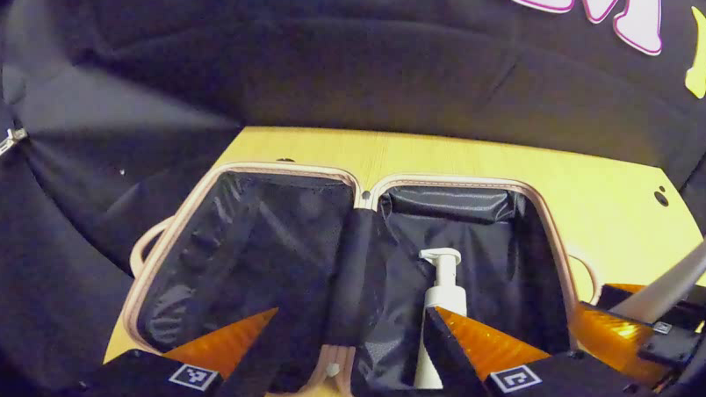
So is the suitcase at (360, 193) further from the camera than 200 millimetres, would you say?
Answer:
Yes.
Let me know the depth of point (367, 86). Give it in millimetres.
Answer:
368 millimetres.
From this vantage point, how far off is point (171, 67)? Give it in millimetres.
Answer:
333 millimetres.
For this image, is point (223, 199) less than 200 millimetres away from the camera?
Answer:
No.
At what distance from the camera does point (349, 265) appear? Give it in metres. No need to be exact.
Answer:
0.26 metres.
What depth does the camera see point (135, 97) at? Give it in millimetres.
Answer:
380 millimetres.
